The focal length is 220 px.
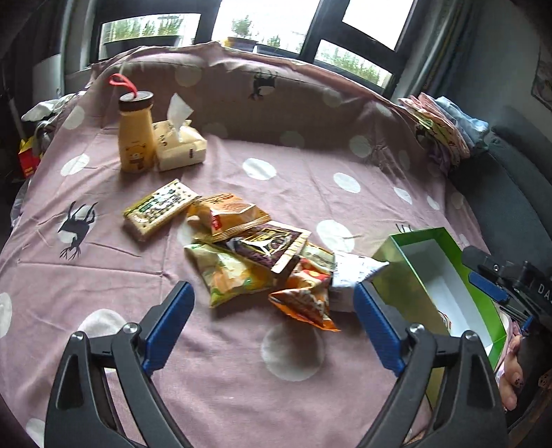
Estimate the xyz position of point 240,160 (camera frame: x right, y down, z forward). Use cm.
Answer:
(-7.1, -12.5, 41.2)

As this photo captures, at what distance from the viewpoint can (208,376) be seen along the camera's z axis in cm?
15.6

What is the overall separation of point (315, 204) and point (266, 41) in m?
1.149

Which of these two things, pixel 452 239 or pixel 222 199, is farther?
pixel 452 239

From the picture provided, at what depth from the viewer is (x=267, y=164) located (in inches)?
16.92

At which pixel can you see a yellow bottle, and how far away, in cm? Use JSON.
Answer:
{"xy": [135, 136], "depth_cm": 27.4}

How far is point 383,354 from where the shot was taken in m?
0.072

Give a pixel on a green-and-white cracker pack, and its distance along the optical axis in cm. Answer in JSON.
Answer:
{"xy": [159, 210], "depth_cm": 25.7}

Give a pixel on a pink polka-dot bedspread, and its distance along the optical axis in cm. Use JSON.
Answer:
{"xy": [240, 400], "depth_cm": 14.6}

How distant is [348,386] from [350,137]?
593mm

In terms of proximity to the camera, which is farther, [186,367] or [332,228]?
[332,228]

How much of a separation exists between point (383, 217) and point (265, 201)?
0.814 feet

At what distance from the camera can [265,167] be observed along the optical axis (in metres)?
0.418

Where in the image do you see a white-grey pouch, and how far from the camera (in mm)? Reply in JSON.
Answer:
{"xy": [352, 273], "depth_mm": 232}

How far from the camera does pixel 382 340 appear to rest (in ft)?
0.247

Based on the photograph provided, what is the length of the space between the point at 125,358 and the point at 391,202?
0.539m

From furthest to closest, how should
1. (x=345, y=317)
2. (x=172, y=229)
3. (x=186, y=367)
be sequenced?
(x=172, y=229) > (x=345, y=317) > (x=186, y=367)

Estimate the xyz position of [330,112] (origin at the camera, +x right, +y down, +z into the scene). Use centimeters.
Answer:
(15.5, -31.7, 54.0)

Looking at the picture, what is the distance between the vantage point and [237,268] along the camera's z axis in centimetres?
22.7

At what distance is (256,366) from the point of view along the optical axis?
0.175 metres

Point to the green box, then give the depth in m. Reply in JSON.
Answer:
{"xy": [409, 242], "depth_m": 0.300}

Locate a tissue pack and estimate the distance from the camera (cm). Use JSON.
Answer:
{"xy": [180, 147], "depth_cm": 32.5}

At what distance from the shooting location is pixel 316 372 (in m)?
0.181
